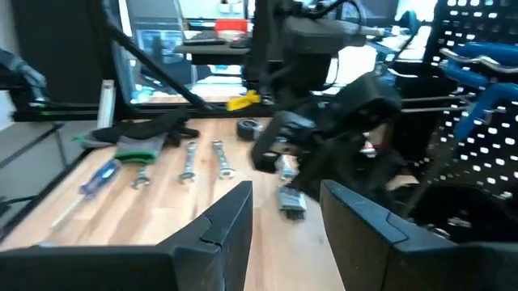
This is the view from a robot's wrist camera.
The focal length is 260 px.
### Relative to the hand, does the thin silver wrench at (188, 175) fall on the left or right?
left

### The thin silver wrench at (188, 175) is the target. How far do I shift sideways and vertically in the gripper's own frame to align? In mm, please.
150 millimetres left, then 162 millimetres down

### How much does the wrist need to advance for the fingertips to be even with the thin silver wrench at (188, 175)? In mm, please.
335 millimetres

